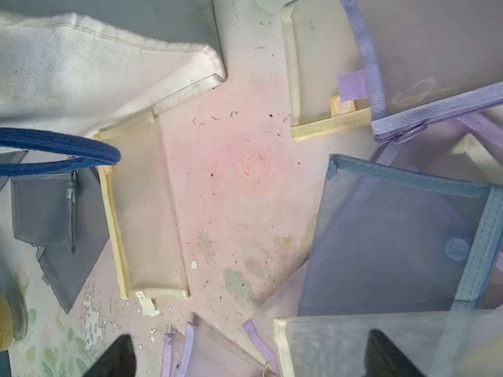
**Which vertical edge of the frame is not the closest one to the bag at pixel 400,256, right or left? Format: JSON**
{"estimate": "left"}

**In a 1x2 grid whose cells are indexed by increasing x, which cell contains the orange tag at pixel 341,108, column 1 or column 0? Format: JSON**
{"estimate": "column 1"}

